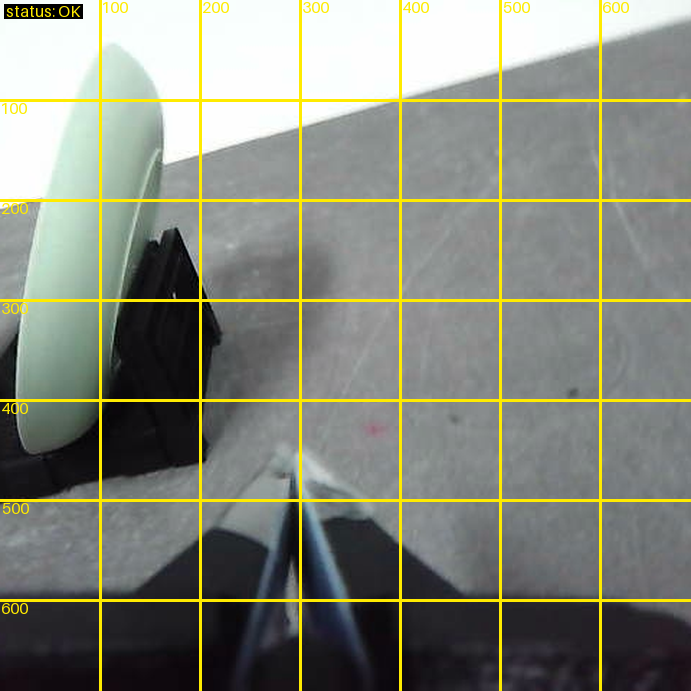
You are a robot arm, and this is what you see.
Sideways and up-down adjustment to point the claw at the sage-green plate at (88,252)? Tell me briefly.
Just 0.074 metres left and 0.018 metres up.
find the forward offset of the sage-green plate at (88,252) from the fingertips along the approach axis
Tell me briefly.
Roughly 0.116 metres ahead of the tips.
